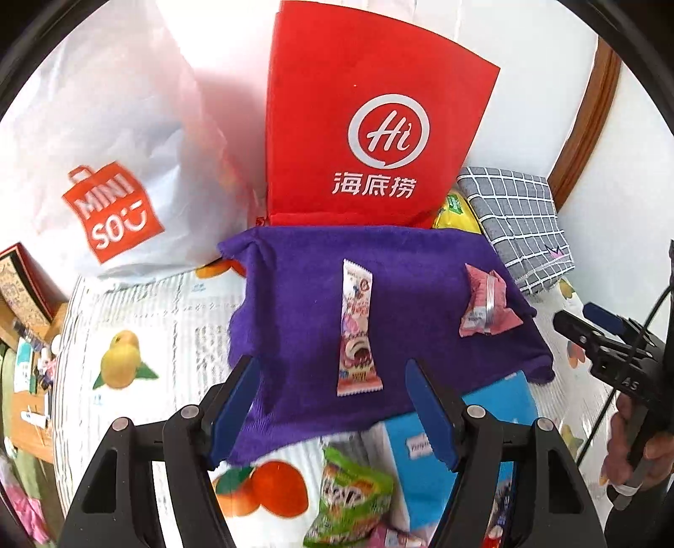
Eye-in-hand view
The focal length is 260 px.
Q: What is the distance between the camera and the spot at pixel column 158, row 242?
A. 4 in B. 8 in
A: B.
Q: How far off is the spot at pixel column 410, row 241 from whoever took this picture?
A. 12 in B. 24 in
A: A.
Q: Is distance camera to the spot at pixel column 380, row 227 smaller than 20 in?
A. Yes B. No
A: A.
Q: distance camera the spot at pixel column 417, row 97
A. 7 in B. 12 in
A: A.
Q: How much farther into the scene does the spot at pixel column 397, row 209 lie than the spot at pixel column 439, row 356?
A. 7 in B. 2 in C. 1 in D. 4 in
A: B.
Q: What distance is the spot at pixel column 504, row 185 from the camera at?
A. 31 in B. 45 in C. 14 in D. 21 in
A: C.
